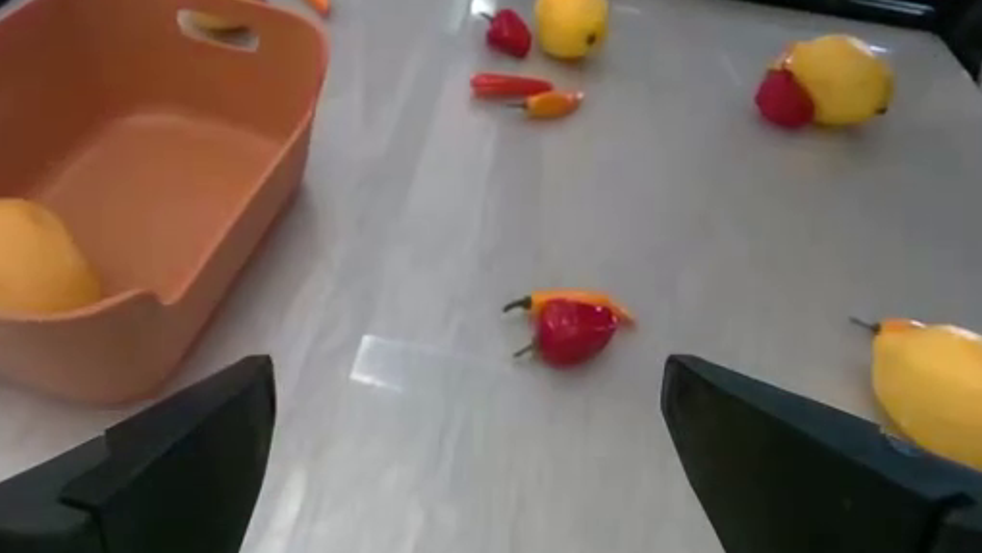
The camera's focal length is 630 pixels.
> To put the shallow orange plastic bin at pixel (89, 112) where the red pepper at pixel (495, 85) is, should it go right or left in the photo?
right
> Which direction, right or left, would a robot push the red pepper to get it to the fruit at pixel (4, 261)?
left
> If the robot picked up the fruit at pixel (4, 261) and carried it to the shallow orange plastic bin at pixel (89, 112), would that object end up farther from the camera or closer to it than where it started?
farther
